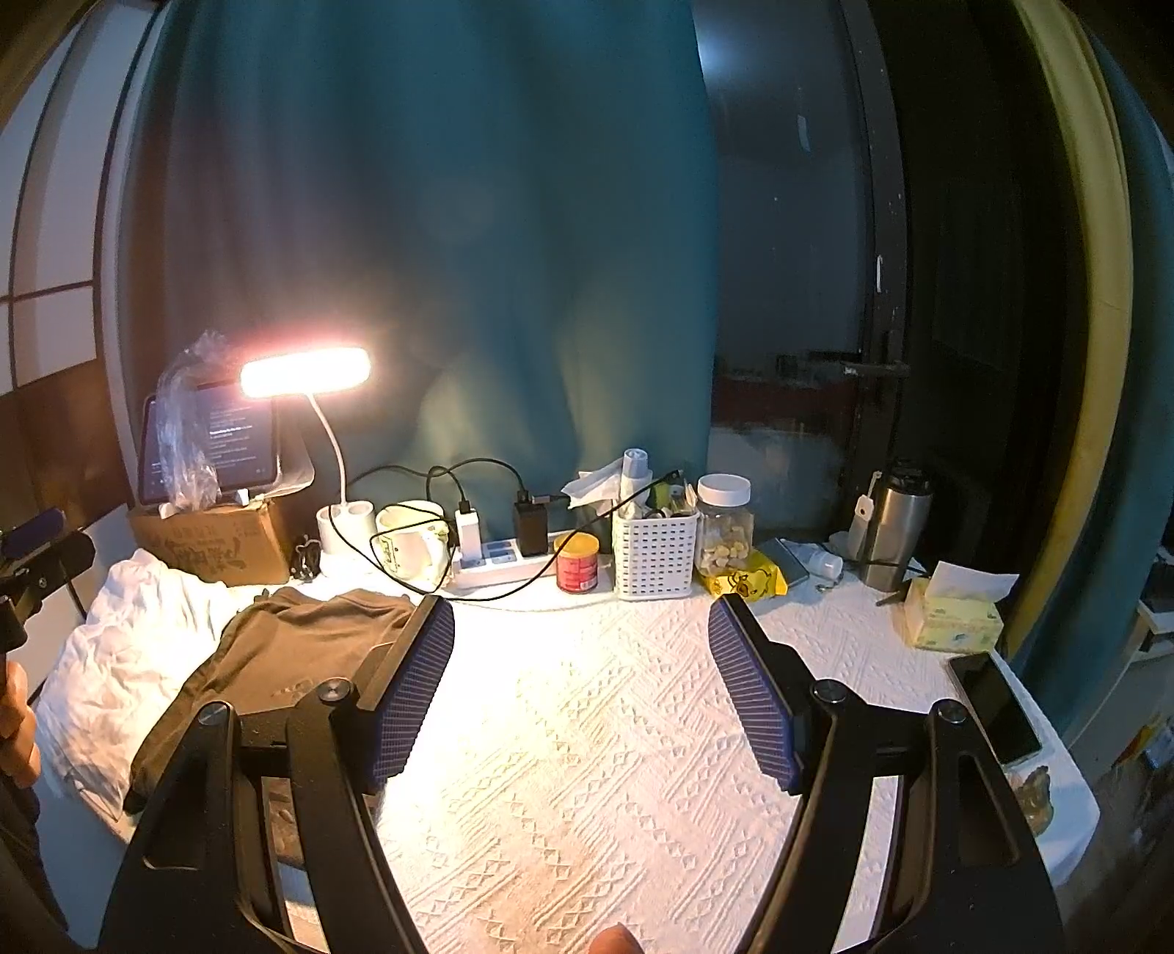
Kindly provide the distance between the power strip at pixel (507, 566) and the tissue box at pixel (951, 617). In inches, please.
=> 21.9 inches
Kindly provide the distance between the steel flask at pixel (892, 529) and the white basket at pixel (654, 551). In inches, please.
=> 12.4 inches
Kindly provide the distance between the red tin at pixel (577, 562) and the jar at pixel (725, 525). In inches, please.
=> 7.2 inches
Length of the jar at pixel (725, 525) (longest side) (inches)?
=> 4.8 inches
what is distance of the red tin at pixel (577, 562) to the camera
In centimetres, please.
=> 54.7 centimetres
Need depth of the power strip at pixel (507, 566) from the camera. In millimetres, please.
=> 579 millimetres
